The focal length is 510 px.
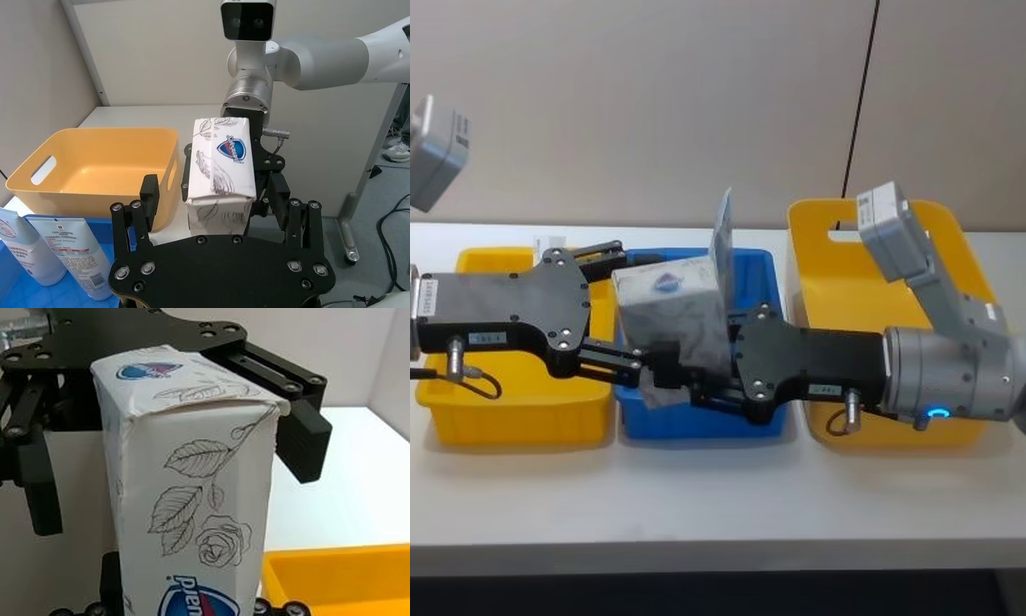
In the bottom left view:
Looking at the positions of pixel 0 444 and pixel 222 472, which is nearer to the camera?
pixel 222 472

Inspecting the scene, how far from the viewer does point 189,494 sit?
0.106 m

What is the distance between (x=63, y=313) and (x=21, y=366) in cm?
5.5

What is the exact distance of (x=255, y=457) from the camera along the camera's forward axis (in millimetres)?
106

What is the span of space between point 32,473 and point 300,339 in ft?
2.769

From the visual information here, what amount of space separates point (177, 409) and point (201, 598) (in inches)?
1.81

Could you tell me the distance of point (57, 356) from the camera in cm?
18.0

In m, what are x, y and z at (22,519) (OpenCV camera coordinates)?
(-0.403, 0.127, 1.083)

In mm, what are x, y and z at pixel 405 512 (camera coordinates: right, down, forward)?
(263, 68, 688)

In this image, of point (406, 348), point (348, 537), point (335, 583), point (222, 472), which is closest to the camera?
point (222, 472)

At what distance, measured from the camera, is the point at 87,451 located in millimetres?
1013

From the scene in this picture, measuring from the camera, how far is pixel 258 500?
112 mm

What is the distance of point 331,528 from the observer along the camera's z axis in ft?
2.146

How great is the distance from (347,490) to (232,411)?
25.94 inches

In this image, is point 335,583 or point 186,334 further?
point 335,583

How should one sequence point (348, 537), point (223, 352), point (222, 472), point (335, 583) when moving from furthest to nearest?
point (348, 537), point (335, 583), point (223, 352), point (222, 472)

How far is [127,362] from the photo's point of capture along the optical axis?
0.457 feet

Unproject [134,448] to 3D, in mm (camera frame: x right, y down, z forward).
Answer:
(-14, -2, 100)

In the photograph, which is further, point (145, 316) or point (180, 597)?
point (145, 316)

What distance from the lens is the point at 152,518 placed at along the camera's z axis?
4.25 inches

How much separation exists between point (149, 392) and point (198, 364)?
0.080ft

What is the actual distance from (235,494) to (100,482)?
970 millimetres

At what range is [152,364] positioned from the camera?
0.134 meters
